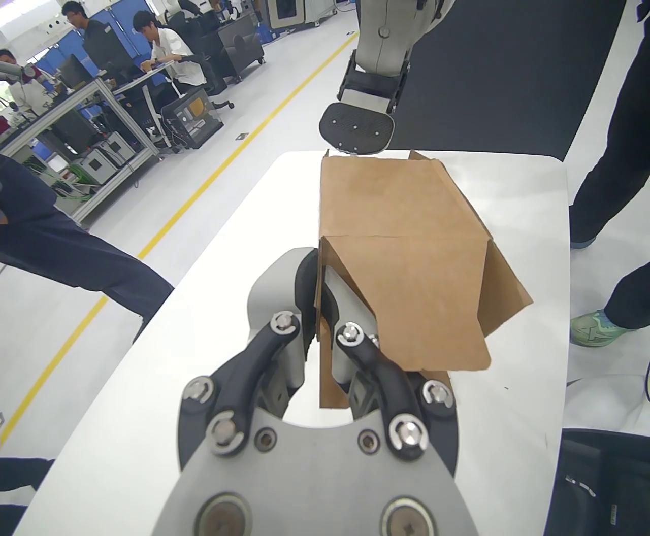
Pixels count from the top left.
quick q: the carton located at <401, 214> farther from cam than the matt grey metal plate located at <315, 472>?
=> yes
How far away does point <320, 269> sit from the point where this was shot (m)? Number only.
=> 0.117
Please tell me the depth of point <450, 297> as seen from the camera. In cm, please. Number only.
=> 10.2
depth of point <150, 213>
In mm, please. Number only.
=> 2085
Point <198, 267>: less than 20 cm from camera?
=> no
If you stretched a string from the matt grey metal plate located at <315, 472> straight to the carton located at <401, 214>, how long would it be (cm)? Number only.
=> 12.1
